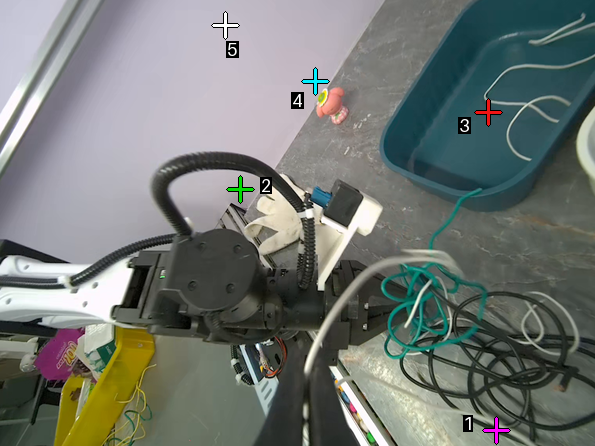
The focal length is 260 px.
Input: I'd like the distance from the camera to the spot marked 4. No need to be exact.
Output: Around 24in.
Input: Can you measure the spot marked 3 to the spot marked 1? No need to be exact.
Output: Around 12in.
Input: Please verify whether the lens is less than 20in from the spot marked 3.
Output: Yep.
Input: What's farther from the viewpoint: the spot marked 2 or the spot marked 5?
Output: The spot marked 2.
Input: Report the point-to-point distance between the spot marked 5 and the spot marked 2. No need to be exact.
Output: Around 13in.
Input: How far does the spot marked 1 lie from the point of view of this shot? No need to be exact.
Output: Around 9in.
